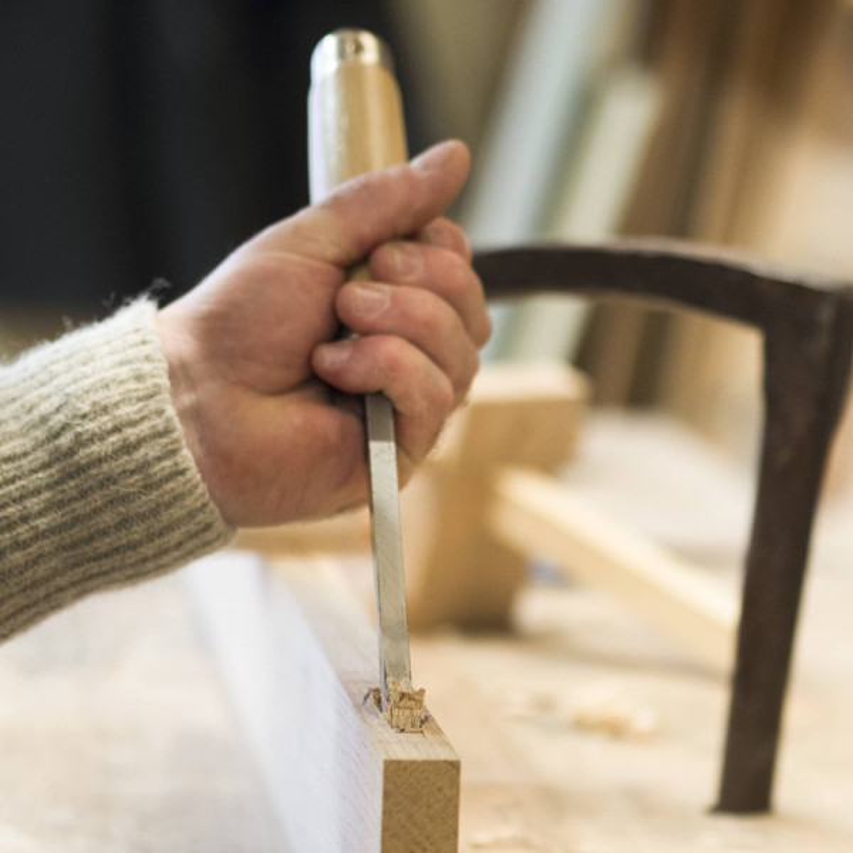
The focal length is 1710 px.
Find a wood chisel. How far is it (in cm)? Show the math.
Pixel: (331, 161)
Edge pixels: (343, 30), (400, 730)
Apparent size = √((400 − 343)² + (730 − 30)²) = 702 px
True size ≈ 25.0 cm
Distance from the camera = focal length × true size / apparent size = 1710 × 25.0 / 702 = 60.9 cm
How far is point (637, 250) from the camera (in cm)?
65.0
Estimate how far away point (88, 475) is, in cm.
57.3
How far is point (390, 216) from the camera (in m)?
0.62
